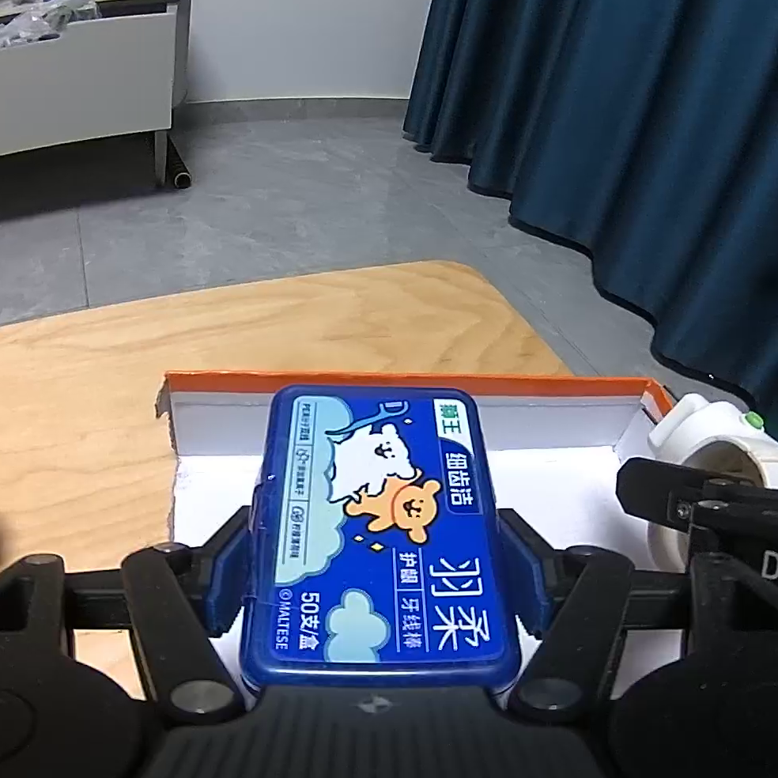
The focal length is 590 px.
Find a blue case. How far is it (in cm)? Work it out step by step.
Pixel: (382, 534)
Edges: (249, 537), (498, 533)
Apparent size = sqrt((498 - 249)**2 + (537 - 533)**2) = 249 px
Real size ~ 5.5 cm
Depth = focal length * real size / apparent size = 590 * 5.5 / 249 = 13.0 cm
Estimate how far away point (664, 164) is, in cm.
94.4
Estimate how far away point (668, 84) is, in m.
0.914
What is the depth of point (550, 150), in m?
1.169
